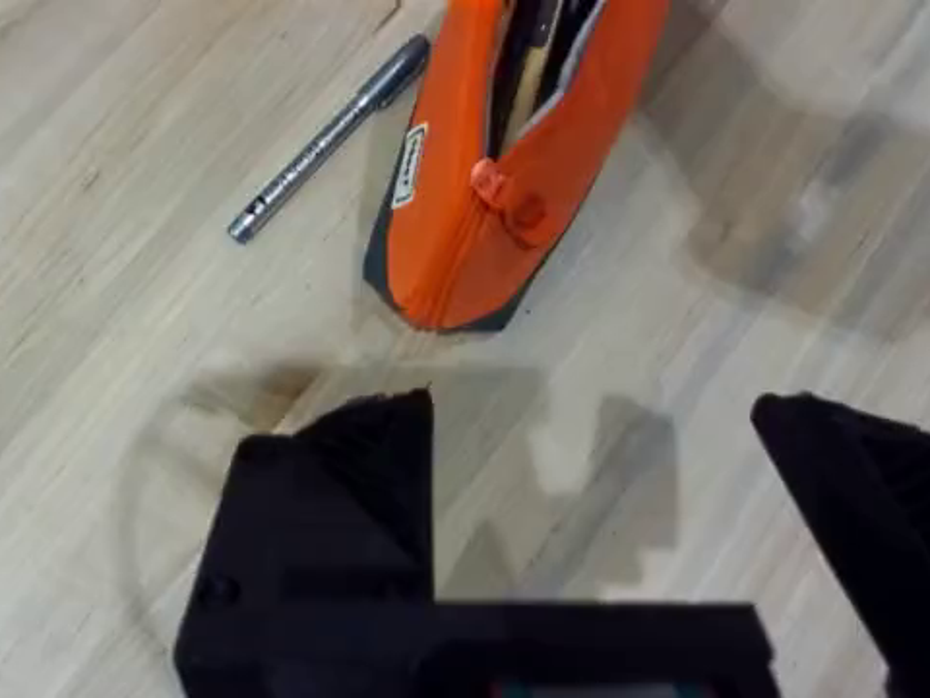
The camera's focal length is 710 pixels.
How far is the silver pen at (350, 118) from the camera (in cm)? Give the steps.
True span ≈ 14.2 cm
Opposite edges: (232, 237), (427, 42)
Span in the image = sqrt((427 - 232)^2 + (237 - 42)^2) = 276 px
Depth = focal length * true span / span in the image = 710 * 14.2 / 276 = 36.5 cm
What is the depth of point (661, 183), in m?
0.38
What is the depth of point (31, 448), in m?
0.33
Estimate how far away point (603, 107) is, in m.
0.29
